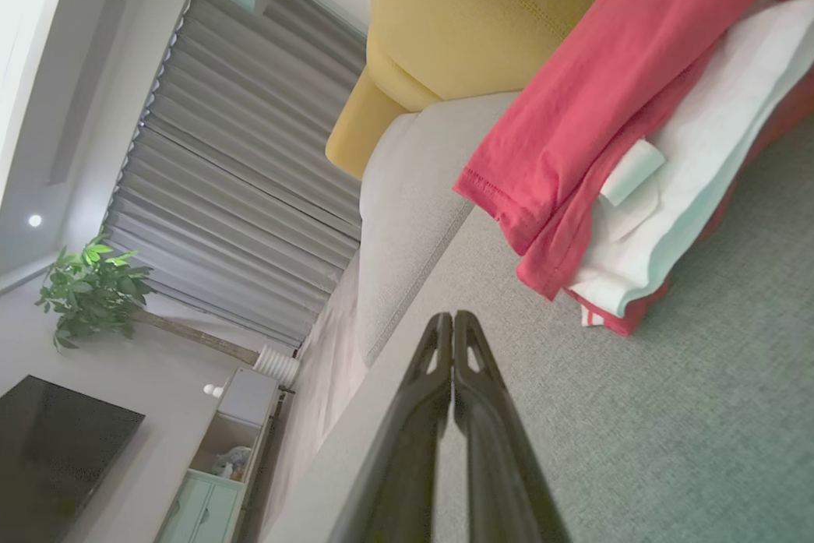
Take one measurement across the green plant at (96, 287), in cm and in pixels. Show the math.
Actual span ≈ 75.9 cm
Opposite edges: (69, 348), (113, 252)
Span in pixels = √((113 - 69)² + (348 - 252)²) = 106 px
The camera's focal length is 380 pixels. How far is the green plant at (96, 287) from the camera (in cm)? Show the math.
Depth = focal length × actual span / span in pixels = 380 × 75.9 / 106 = 272.1 cm
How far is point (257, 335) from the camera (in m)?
3.941
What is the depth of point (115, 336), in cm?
294.9
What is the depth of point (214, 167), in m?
3.255
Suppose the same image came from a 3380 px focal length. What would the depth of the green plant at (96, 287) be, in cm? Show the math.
Depth = focal length × actual span / span in pixels = 3380 × 75.9 / 106 = 2420.2 cm
